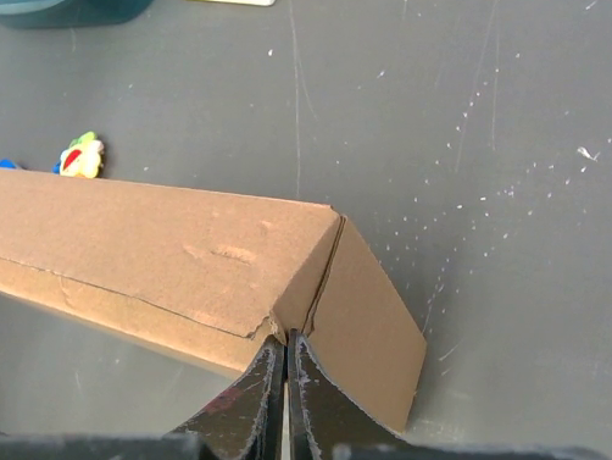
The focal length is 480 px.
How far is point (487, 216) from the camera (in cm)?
31.7
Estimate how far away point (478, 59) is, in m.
0.343
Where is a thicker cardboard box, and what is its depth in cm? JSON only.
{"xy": [195, 273], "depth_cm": 15.1}
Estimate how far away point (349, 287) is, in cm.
17.6
